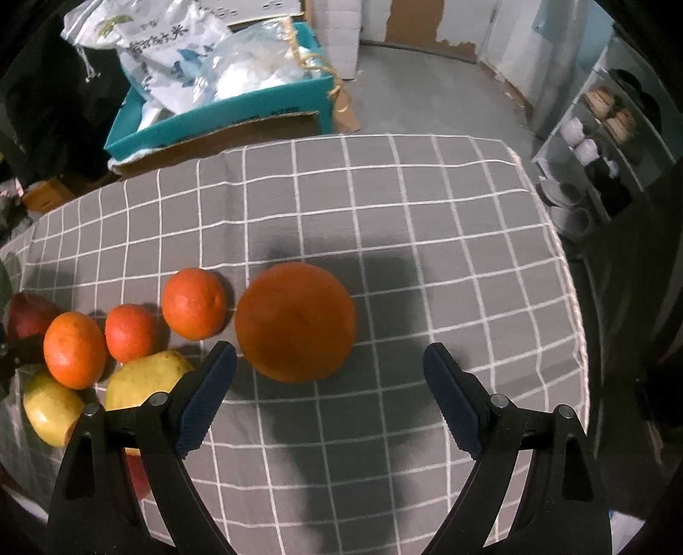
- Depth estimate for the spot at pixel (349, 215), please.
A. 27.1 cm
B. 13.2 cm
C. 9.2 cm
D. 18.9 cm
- D. 18.9 cm
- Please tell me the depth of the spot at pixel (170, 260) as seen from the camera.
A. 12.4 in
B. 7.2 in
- B. 7.2 in
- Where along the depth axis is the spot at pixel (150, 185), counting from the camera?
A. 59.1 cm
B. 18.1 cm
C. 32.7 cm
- B. 18.1 cm
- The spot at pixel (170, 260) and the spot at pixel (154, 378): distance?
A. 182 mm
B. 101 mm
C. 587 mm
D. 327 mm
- B. 101 mm
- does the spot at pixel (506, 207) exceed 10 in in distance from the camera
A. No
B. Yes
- A. No
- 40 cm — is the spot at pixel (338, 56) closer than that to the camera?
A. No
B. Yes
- A. No
